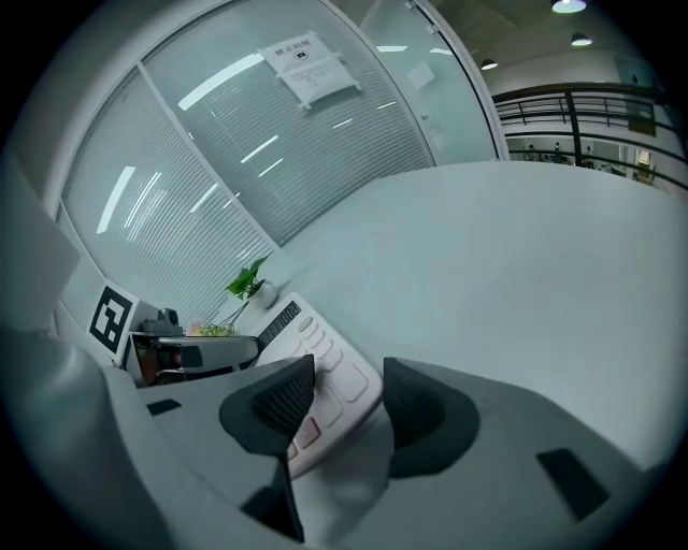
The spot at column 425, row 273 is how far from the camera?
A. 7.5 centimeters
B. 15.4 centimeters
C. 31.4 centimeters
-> B.
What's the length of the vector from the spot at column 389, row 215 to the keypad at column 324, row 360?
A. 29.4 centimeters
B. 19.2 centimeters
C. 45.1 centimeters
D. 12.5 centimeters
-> A.
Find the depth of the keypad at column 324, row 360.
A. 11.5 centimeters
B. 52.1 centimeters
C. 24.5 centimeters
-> A.
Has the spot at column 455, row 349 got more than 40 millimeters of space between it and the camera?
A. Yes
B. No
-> A.
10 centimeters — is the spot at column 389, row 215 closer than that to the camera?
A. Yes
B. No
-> B.
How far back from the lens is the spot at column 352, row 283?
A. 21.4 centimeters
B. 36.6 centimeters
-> A.
